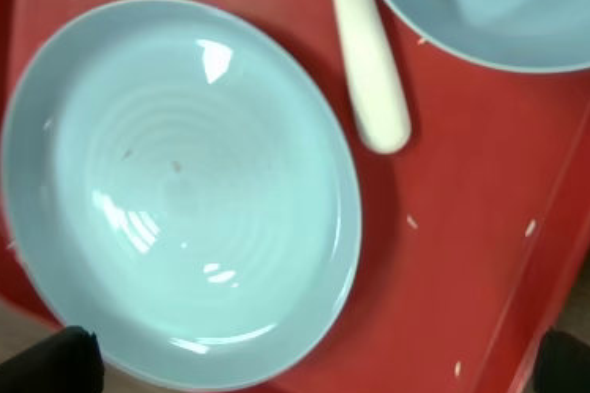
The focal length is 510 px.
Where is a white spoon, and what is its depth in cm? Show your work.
Location: (373, 74)
Edge pixels: (336, 21), (376, 11)
Size in the image = sqrt((376 - 336)**2 + (21 - 11)**2) = 41 px
Real size ~ 1.6 cm
Distance = focal length * real size / size in the image = 510 * 1.6 / 41 = 19.9 cm
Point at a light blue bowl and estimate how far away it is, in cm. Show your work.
Location: (180, 196)
Edge pixels: (29, 68), (334, 318)
Size in the image = sqrt((334 - 29)**2 + (318 - 68)**2) = 394 px
Real size ~ 18.4 cm
Distance = focal length * real size / size in the image = 510 * 18.4 / 394 = 23.8 cm
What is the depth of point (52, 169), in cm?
26.1
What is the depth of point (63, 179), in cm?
26.3
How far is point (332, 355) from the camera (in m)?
0.25
